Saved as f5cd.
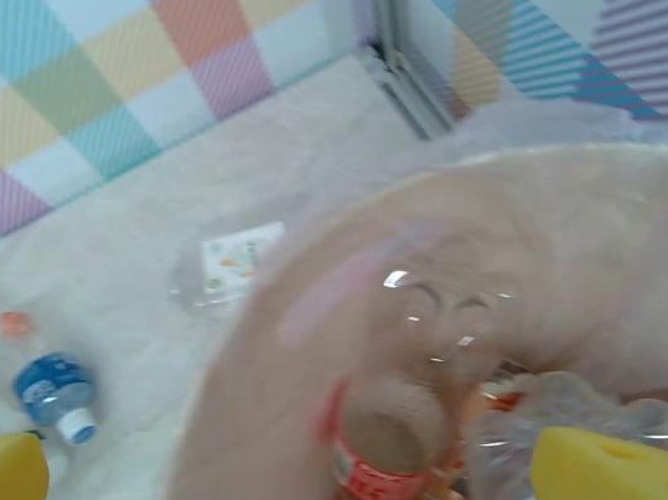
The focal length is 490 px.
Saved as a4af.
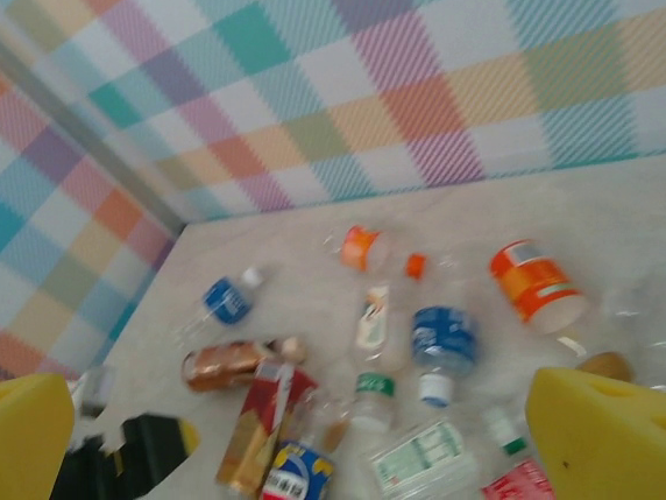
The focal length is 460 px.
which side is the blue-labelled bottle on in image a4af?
right
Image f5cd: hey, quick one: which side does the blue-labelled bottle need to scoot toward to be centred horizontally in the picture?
right
